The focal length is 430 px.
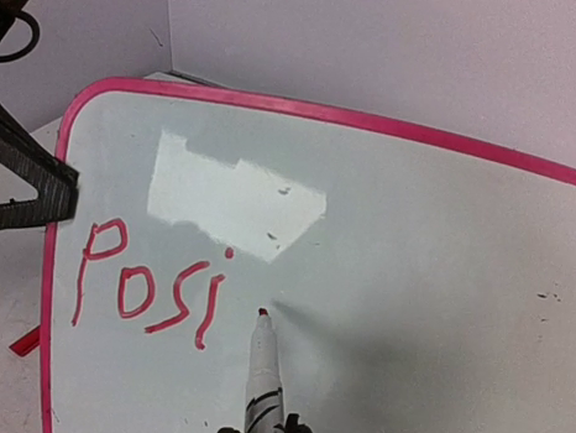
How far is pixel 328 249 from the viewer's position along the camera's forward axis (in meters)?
0.145

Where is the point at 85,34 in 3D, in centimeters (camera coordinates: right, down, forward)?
(-35.9, -33.4, 66.2)

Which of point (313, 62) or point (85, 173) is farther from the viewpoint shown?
point (313, 62)

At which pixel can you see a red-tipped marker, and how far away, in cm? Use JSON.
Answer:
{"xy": [265, 369], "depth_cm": 11.0}

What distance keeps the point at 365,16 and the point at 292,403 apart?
0.563m

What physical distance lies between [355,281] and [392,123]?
55 millimetres

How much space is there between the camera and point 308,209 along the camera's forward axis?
5.72 inches

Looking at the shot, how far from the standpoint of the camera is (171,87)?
0.152 metres

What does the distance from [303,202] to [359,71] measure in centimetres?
53.8

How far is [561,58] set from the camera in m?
0.430

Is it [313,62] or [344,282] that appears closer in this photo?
[344,282]

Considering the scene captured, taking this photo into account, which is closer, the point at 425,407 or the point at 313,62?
the point at 425,407

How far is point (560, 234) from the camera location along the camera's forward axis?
0.128m

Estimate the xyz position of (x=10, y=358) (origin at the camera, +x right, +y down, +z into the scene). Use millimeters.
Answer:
(-251, 128, 315)

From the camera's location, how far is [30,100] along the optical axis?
2.055ft

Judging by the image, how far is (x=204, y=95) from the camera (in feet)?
0.491

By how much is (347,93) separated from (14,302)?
1.812 ft

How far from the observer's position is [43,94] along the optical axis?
645mm
